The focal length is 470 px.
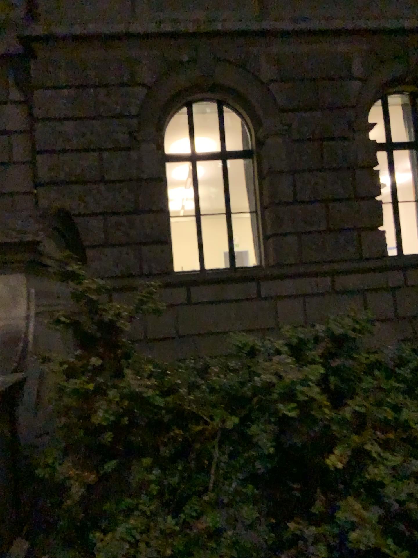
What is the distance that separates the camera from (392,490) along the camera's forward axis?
1224 millimetres

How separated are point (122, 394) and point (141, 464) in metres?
0.32

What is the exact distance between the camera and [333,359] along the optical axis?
1.63 m

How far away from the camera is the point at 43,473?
2035mm

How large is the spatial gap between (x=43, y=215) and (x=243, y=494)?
2.56 metres

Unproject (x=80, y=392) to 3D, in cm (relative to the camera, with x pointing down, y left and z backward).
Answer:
(44, 48, -174)

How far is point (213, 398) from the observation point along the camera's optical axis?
1.92 metres

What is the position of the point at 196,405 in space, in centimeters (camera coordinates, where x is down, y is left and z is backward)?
(54, 5, -191)

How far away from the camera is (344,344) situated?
155 cm

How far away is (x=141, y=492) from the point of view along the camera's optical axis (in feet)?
6.12

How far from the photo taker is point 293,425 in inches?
53.3

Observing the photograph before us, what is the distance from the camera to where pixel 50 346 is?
389 centimetres

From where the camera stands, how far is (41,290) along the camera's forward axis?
3738 millimetres

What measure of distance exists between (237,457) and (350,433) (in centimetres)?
61

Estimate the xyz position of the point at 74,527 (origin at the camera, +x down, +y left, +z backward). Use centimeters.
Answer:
(132, 70, -242)
